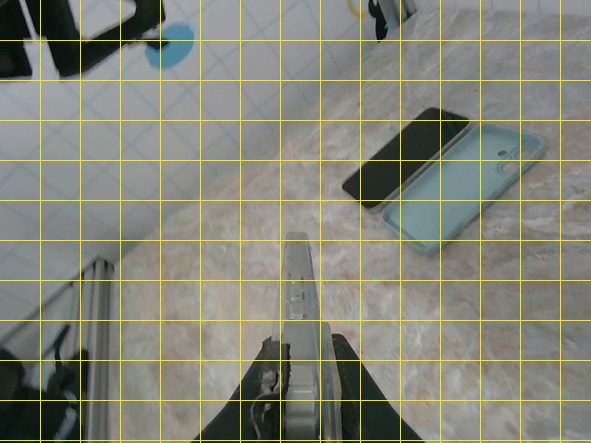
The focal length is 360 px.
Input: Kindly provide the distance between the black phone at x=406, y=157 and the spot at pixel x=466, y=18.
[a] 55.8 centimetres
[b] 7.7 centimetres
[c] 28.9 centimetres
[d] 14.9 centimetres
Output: [c]
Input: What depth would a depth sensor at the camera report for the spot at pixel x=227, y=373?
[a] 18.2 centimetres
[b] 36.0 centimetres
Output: [b]
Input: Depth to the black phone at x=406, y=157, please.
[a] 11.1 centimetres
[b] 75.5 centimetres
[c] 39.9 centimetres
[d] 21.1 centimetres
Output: [c]
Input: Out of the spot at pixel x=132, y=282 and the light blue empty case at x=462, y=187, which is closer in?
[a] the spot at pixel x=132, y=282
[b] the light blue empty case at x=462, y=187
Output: [b]
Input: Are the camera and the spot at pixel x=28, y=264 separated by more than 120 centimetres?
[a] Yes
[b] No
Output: [b]
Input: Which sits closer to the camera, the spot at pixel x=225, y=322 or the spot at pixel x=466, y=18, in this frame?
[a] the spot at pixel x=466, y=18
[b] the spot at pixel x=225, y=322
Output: [b]
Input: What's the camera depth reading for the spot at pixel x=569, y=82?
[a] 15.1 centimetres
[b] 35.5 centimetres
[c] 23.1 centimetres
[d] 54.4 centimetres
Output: [b]
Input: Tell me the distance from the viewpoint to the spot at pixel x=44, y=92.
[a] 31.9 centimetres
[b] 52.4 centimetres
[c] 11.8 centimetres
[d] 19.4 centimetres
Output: [b]
